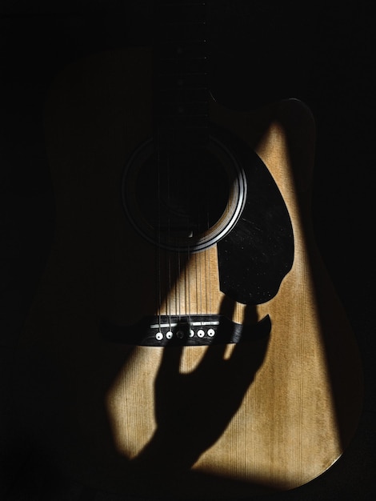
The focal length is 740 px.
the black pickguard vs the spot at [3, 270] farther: spot at [3, 270]
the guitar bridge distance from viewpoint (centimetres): 79.0
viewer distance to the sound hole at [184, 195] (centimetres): 83.0
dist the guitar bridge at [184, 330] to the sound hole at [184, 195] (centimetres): 15.3
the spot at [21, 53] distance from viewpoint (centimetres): 90.9
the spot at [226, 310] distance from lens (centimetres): 78.9
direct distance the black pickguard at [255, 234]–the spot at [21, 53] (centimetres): 37.7
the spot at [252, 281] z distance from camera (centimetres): 78.5
